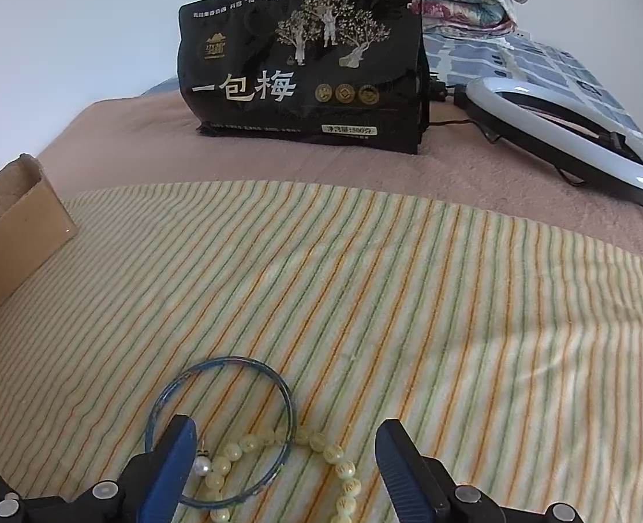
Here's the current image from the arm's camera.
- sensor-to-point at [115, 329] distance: 18 cm
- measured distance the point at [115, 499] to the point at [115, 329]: 14 cm
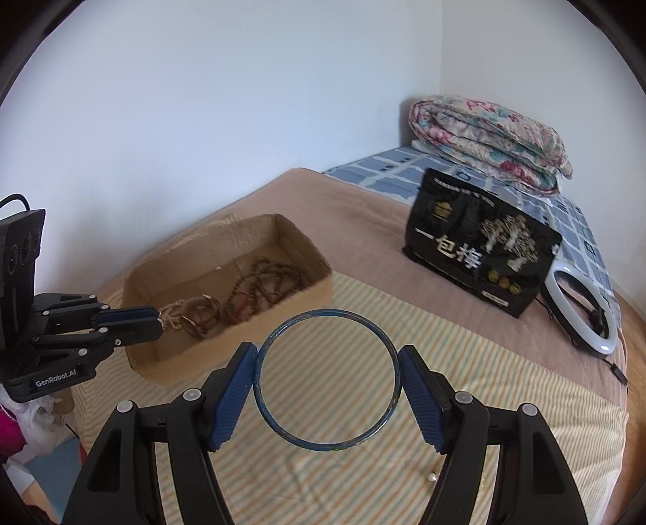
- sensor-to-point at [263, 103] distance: 46 cm
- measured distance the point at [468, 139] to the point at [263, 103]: 82 cm
